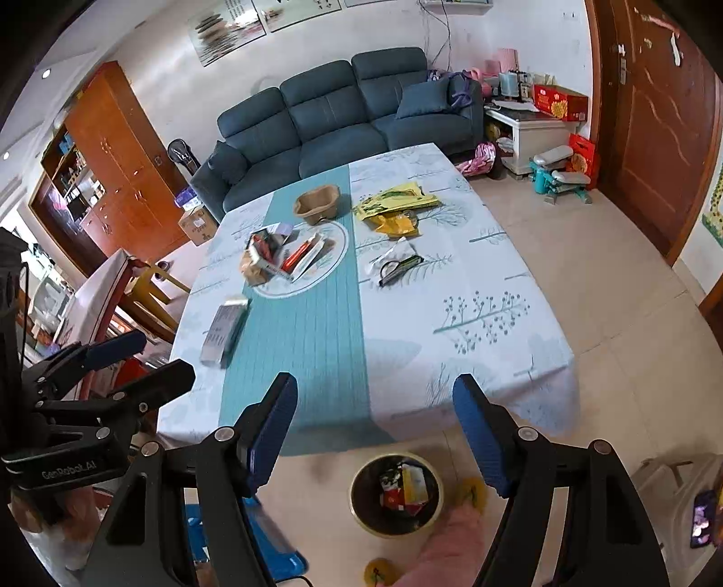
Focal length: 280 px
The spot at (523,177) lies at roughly 158.2 cm from the camera.
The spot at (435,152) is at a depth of 63.7 cm.
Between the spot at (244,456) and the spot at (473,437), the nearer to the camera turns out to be the spot at (244,456).
